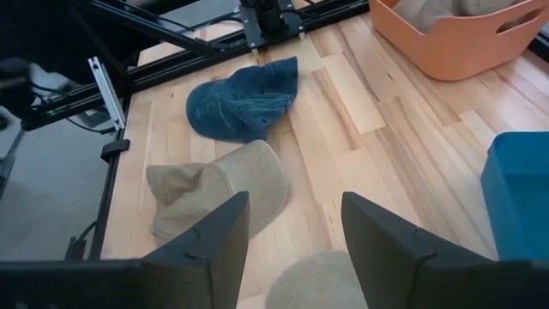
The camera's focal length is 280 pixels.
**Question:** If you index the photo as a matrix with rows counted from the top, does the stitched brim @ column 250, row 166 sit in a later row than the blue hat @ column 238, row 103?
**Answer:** Yes.

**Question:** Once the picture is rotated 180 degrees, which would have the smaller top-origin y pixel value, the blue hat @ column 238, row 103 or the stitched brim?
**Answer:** The stitched brim.

